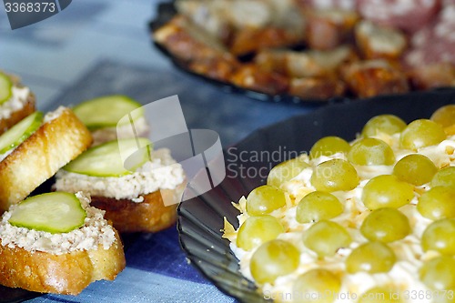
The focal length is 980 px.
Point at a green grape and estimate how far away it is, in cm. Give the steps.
Position in the image: (387, 192)
Opposite edges: (362, 194), (413, 191)
Size in pixels = √((413 - 362)² + (194 - 191)²) = 51 px
Real size ≈ 2.1 cm
Depth = focal length · real size / size in pixels = 980 · 2.1 / 51 = 40.4 cm
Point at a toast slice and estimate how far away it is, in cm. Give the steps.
Position in the image: (130, 190)
Opposite edges: (55, 180), (180, 197)
Size in pixels = √((180 - 55)² + (197 - 180)²) = 126 px
Real size ≈ 5.8 cm
Depth = focal length · real size / size in pixels = 980 · 5.8 / 126 = 45.1 cm
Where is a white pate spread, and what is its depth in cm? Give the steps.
Position in the image: (129, 182)
Opposite edges: (55, 188), (184, 172)
Size in pixels = √((184 - 55)² + (188 - 172)²) = 130 px
Real size ≈ 6.0 cm
Depth = focal length · real size / size in pixels = 980 · 6.0 / 130 = 45.2 cm
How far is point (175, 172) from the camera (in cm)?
45.8
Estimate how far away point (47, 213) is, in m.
0.422
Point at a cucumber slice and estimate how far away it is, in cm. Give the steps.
Position in the image: (111, 158)
Opposite edges: (65, 169), (150, 146)
Size in pixels = √((150 - 65)² + (169 - 146)²) = 88 px
Real size ≈ 4.2 cm
Depth = focal length · real size / size in pixels = 980 · 4.2 / 88 = 46.8 cm
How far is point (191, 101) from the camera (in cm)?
60.4
